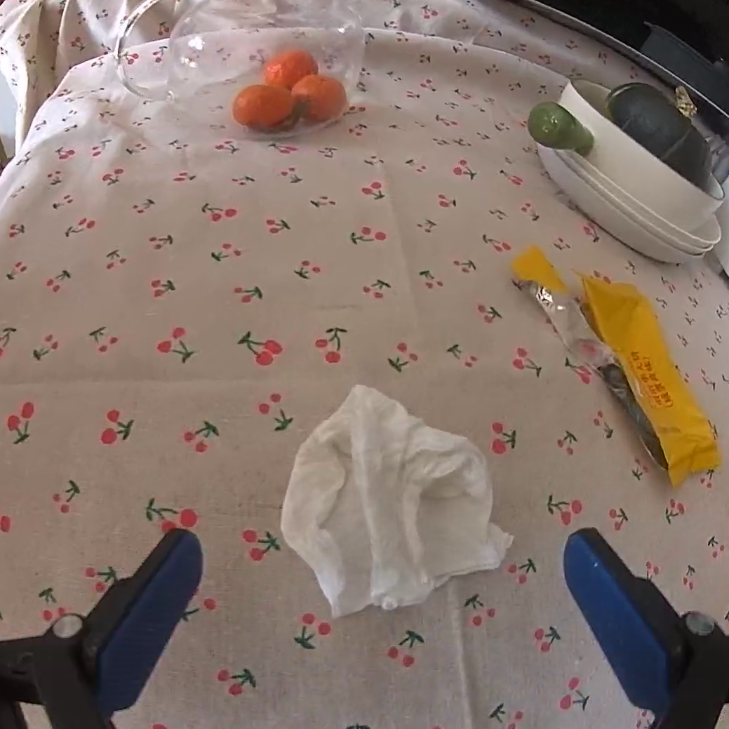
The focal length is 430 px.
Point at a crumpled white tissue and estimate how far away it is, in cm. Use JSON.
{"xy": [390, 509], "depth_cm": 13.1}
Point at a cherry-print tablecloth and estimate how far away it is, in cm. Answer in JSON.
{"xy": [190, 309], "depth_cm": 16.5}
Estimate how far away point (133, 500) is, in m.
0.13
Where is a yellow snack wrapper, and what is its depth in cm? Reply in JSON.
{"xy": [646, 379], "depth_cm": 20.9}
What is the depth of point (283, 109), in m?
0.22
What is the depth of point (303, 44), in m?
0.25
